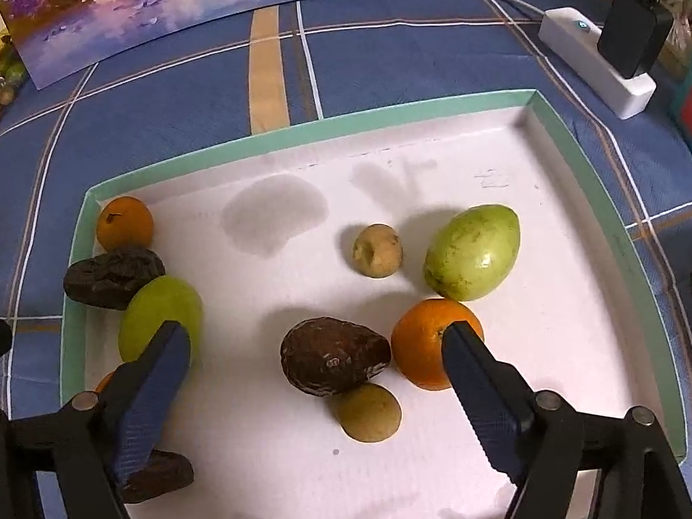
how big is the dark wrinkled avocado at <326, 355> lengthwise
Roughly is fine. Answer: 44 mm
